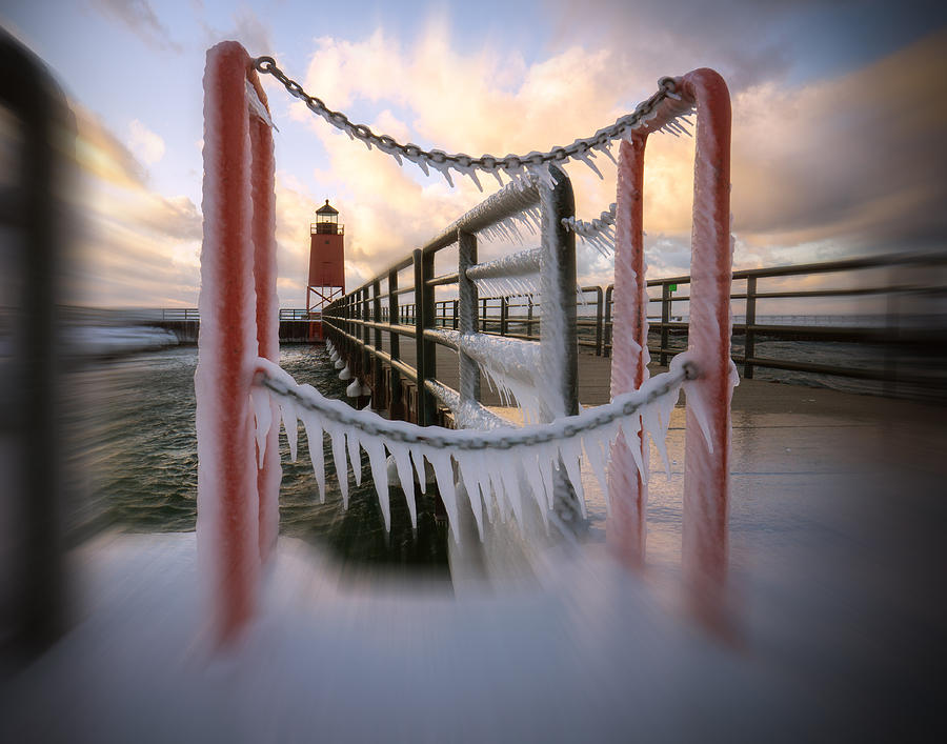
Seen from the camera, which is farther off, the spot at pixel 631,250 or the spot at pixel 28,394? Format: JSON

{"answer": "spot at pixel 631,250"}

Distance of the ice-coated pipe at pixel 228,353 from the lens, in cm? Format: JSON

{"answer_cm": 102.0}

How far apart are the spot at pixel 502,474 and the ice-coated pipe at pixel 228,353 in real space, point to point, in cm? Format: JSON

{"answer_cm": 50.1}

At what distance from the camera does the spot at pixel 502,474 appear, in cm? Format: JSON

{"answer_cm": 104.1}

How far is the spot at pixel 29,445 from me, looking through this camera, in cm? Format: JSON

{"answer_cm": 103.1}

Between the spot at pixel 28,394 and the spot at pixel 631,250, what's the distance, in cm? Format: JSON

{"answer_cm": 115.4}

